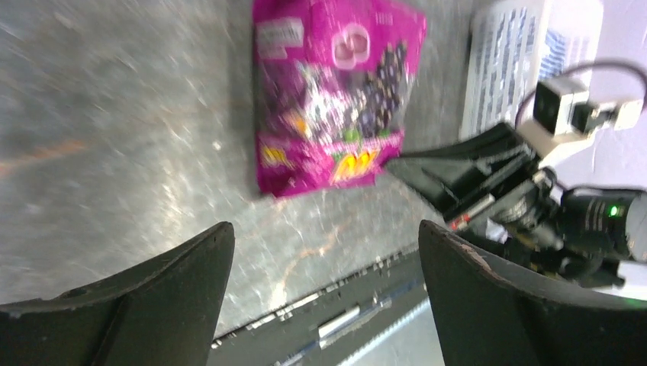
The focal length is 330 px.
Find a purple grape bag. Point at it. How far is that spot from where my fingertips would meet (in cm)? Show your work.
Where the fingertips would meet: at (324, 225), depth ≈ 14.9 cm
Purple grape bag: at (338, 47), depth ≈ 21.5 cm
Forward = object depth - fingertip depth = 21.5 - 14.9 = 6.6 cm
Right of the fingertips ≈ 0.8 cm
Down from the fingertips ≈ -10.8 cm
Distance = sqrt(forward^2 + right^2 + down^2) = sqrt(6.6^2 + 0.8^2 + (-10.8)^2) = 12.7 cm
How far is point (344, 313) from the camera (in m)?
0.396
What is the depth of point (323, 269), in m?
0.353
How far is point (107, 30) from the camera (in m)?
0.181
